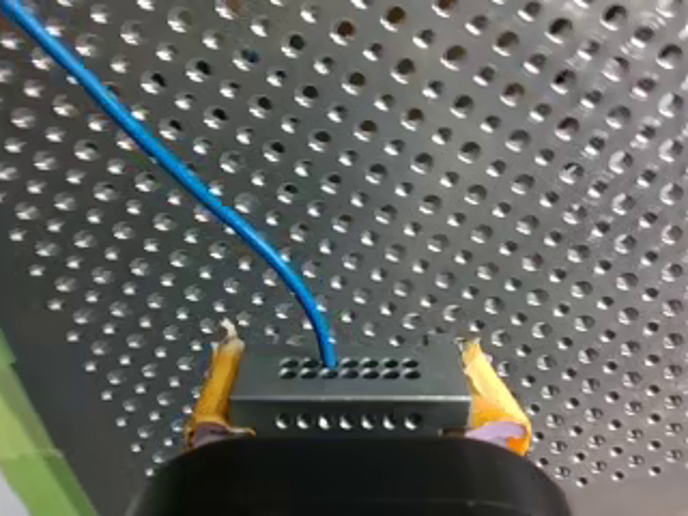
[request] distance from camera to the grey perforated metal table seen at <575, 216>? Roughly is fine.
[reply] 12 inches.
[request] How far off is the spot at <317, 446> from whoever took this picture? Roughly is fine.
[reply] 3 inches.
[request] What distance separates the dark perforated block connector seen at <351, 392> from the camera? Roughly is fine.
[reply] 4 inches.
[request] What distance is the spot at <667, 246> from the camera at? Roughly is fine.
[reply] 12 inches.
[request] Tell me the distance from the viewpoint to the spot at <583, 342>. Roughly is fine.
[reply] 13 inches.
[request] What depth would a depth sensor at the camera report for the spot at <441, 385>? Roughly is fine.
[reply] 4 inches.
[request] Estimate the camera's range to the spot at <435, 166>. Roughly is fine.
[reply] 11 inches.
